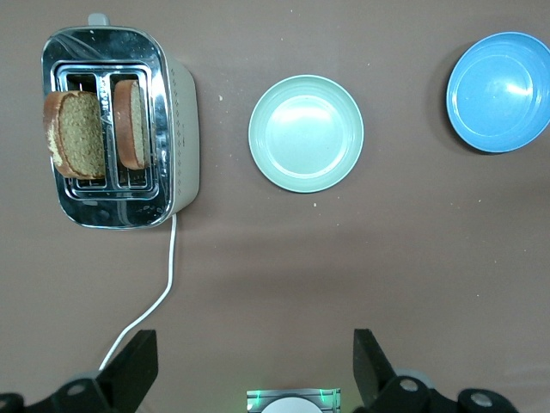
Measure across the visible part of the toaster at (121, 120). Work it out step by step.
True size ≈ 24.5 cm
Endpoints: (114, 26), (130, 228)
Apparent size = √((130 - 114)² + (228 - 26)²) = 203 px
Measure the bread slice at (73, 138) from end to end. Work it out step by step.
True size ≈ 10.0 cm
Endpoints: (68, 91), (78, 178)
Apparent size = √((78 - 68)² + (178 - 91)²) = 88 px
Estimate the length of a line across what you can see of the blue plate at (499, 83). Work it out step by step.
True size ≈ 19.5 cm
Endpoints: (498, 33), (498, 151)
Apparent size = 151 - 33 = 118 px
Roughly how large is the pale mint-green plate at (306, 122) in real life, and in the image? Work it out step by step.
True size ≈ 19.8 cm
Endpoints: (305, 75), (305, 192)
Apparent size = 192 - 75 = 117 px
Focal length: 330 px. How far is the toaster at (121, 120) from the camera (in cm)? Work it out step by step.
Depth = focal length × true size / apparent size = 330 × 24.5 / 203 = 39.8 cm
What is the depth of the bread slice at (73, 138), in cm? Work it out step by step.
Depth = focal length × true size / apparent size = 330 × 10.0 / 88 = 37.5 cm
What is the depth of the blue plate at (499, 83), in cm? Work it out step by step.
Depth = focal length × true size / apparent size = 330 × 19.5 / 118 = 54.5 cm
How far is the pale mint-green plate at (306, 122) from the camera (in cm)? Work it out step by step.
Depth = focal length × true size / apparent size = 330 × 19.8 / 117 = 55.8 cm
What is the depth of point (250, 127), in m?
0.568
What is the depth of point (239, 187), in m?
0.608
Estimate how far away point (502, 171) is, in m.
0.615
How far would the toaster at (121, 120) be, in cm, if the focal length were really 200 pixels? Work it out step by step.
Depth = focal length × true size / apparent size = 200 × 24.5 / 203 = 24.1 cm
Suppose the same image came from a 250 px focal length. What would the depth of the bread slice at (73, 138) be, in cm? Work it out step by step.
Depth = focal length × true size / apparent size = 250 × 10.0 / 88 = 28.4 cm
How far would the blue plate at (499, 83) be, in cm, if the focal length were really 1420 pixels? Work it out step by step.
Depth = focal length × true size / apparent size = 1420 × 19.5 / 118 = 234.7 cm
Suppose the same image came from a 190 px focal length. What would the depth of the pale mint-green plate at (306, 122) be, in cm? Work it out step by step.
Depth = focal length × true size / apparent size = 190 × 19.8 / 117 = 32.2 cm
